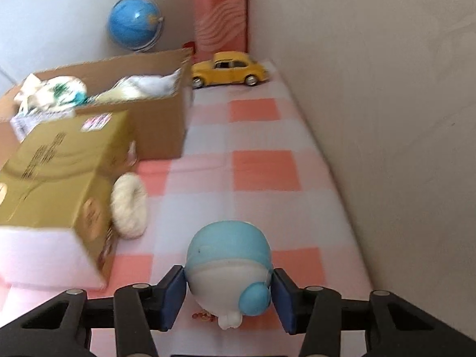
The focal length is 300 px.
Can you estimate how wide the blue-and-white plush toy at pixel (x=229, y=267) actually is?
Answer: Probably around 3.7cm.
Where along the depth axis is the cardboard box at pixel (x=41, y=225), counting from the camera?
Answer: The depth is 14.0cm.
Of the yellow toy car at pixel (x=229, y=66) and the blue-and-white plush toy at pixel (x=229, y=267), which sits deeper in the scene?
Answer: That would be the yellow toy car.
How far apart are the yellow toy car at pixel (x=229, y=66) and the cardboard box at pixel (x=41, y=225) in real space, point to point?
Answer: I get 33.2cm.
